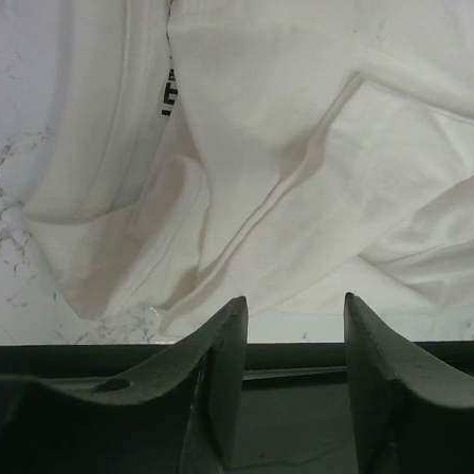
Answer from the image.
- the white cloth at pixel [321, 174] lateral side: Right.
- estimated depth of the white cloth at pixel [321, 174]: 0.238 m.
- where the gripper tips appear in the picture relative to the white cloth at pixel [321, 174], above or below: Below.
